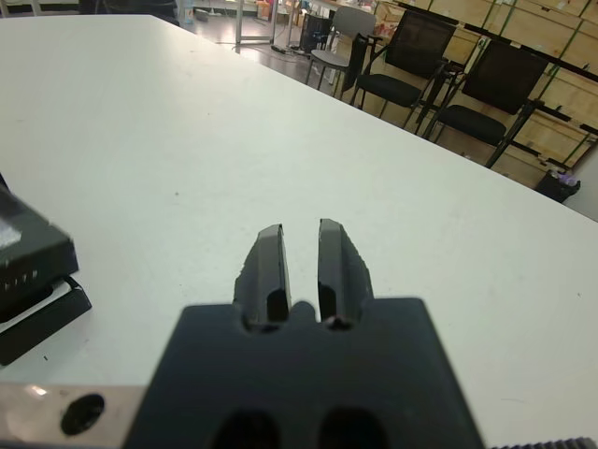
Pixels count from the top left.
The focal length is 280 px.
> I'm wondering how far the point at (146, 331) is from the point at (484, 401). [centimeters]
22.4
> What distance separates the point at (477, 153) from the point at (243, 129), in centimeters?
247.1
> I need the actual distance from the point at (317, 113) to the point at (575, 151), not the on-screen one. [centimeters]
244.6
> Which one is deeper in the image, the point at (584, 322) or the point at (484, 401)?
point at (584, 322)
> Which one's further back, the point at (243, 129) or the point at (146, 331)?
point at (243, 129)
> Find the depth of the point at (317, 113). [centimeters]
49.2
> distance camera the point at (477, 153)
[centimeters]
228.3
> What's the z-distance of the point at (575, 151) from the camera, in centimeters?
195.9
